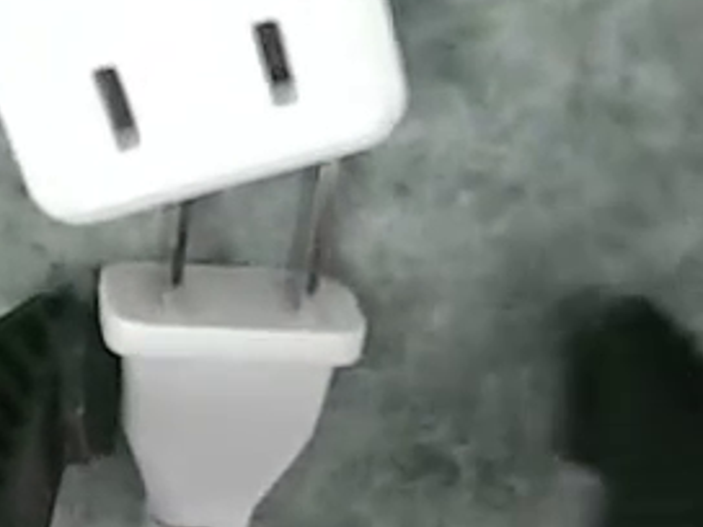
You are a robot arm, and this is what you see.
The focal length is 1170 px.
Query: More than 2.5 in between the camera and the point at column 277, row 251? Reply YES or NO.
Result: YES
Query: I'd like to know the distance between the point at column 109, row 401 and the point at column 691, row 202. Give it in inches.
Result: That's roughly 2.5 in.
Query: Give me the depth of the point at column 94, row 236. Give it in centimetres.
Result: It's roughly 11.7 cm from the lens.
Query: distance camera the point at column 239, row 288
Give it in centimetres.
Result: 11.8 cm or so.
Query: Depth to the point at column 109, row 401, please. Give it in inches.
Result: 4.8 in from the camera.
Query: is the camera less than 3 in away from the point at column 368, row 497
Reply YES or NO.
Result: NO
